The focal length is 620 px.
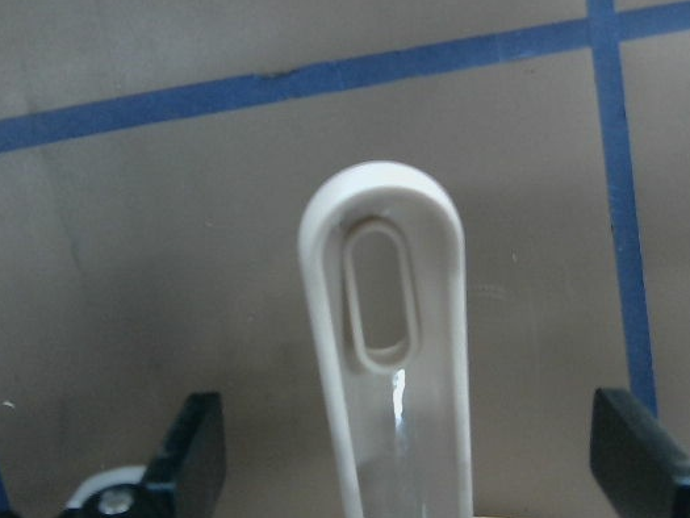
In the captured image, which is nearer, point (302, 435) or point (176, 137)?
point (176, 137)

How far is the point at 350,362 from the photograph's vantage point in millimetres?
219

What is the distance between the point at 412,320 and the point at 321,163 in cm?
6.3

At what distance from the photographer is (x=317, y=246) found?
20.8 cm

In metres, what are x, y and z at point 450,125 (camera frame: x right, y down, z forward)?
(0.036, -0.045, 0.207)

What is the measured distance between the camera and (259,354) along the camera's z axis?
21.6 cm

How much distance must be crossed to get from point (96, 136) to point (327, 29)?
82mm

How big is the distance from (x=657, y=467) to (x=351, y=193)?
4.88 inches

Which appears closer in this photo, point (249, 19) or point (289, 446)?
point (249, 19)

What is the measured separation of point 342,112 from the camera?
0.204m

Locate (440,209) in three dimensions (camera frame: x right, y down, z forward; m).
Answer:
(0.033, -0.017, 0.211)

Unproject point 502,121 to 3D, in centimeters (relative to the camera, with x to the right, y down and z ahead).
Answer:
(5.4, -4.7, 20.8)

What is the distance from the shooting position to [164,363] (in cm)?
21.4

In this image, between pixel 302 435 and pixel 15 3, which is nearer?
pixel 15 3

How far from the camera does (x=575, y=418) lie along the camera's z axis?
9.01 inches

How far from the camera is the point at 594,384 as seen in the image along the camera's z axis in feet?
0.745

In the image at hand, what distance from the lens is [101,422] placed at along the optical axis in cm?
21.7

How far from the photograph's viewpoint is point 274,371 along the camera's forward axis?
21.8cm

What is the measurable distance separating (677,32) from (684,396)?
133 millimetres

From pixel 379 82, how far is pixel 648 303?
0.416 ft
